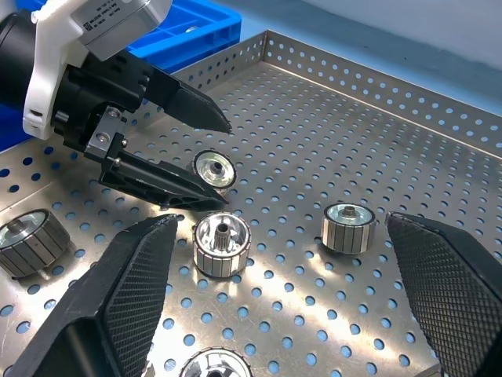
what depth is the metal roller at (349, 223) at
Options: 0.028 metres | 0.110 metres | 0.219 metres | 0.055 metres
0.219 metres
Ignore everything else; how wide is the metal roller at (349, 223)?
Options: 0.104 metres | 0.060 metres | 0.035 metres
0.035 metres
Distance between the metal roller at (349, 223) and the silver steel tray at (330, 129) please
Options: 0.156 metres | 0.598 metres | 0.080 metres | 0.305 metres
0.156 metres
